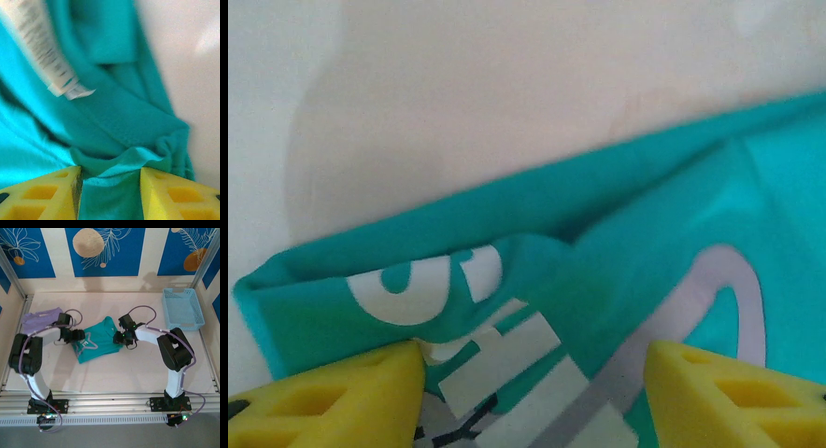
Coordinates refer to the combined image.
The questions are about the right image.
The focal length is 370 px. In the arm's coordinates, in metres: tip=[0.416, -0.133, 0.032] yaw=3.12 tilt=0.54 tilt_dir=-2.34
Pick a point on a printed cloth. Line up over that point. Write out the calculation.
Printed cloth: pixel (509, 364)
Going straight down, the gripper lands at: (530, 356)
Gap right in the image ≈ -0.006 m
Gap up in the image ≈ -0.002 m
Image right, in the arm's axes = (cos(yaw), sin(yaw)) = (cos(3.12), sin(3.12)) = (-1.000, 0.022)
Image up, in the arm's axes = (-sin(yaw), cos(yaw)) = (-0.022, -1.000)
Move = gap right × image right + gap up × image up = -0.006 × (-1.000, 0.022) + (-0.002) × (-0.022, -1.000) = (0.006, 0.002) m
New position = tip + move = (0.416, -0.133) + (0.006, 0.002) = (0.422, -0.131) m
Distance to move = √(0.006² + 0.002²) = 0.006 m
Lined up already (within 0.02 m)? 0.006 < 0.02, so yes
